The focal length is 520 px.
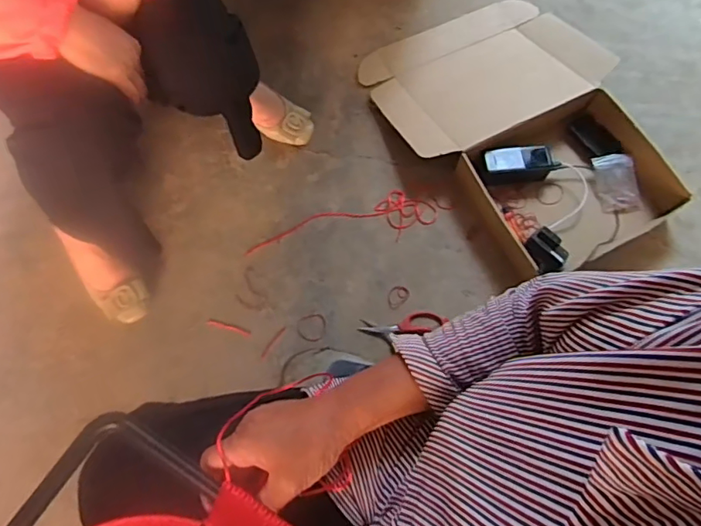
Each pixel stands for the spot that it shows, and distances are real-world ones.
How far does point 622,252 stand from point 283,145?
65.5cm

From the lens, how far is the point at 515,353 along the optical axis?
1.468 ft

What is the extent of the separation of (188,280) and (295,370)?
25.1 cm

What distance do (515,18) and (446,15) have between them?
15.8 cm

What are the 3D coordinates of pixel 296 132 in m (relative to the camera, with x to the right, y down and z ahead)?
(-0.106, -0.256, 1.008)

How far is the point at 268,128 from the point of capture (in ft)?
3.265

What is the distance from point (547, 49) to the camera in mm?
1039

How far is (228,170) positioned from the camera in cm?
99.1

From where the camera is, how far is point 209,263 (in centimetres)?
93.8

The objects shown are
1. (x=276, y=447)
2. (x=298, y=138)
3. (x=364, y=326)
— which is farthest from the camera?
(x=298, y=138)

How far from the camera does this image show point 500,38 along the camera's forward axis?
108.7 centimetres

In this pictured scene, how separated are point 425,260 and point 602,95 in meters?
0.445

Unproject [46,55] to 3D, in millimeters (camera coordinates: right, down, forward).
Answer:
(-329, -225, 550)

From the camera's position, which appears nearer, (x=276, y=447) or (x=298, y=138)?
(x=276, y=447)

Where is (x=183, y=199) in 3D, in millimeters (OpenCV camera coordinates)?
(-314, -120, 978)

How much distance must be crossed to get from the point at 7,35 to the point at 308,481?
0.532m

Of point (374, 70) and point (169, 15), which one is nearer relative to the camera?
point (169, 15)

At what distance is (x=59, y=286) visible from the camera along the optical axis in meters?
0.974

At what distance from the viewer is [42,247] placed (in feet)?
3.243

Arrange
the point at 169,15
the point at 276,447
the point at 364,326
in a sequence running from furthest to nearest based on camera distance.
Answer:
1. the point at 364,326
2. the point at 169,15
3. the point at 276,447

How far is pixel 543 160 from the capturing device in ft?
3.134

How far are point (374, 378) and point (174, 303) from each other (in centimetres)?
57.5

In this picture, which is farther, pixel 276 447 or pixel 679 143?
pixel 679 143
